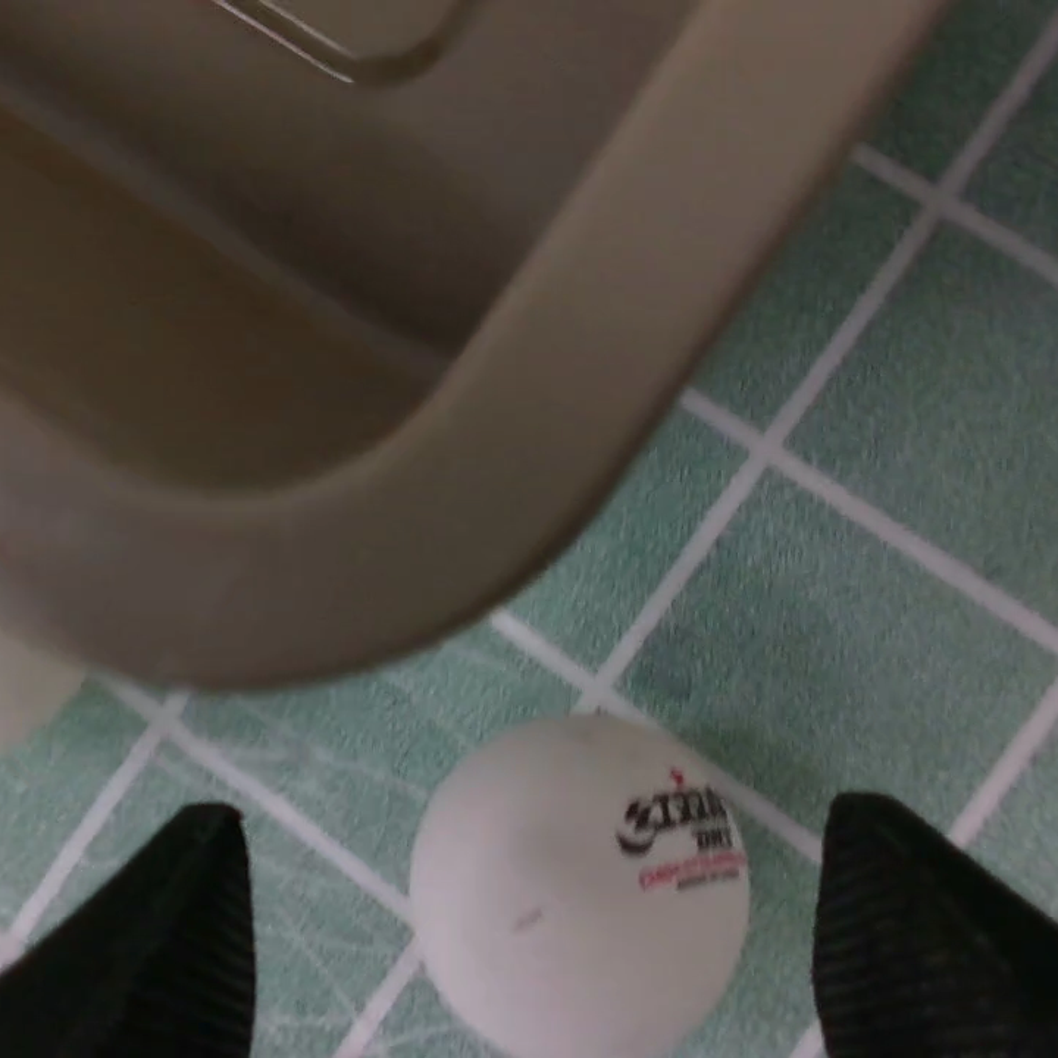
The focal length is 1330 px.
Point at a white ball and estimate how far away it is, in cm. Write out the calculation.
Pixel: (578, 854)
Opposite edges: (410, 886), (747, 886)
Apparent size = 747 − 410 = 337 px
Real size ≈ 3.5 cm
Distance from the camera = focal length × real size ÷ apparent size = 1330 × 3.5 ÷ 337 = 13.8 cm
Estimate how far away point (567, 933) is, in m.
0.128
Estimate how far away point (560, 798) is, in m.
0.131
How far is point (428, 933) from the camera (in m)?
0.139
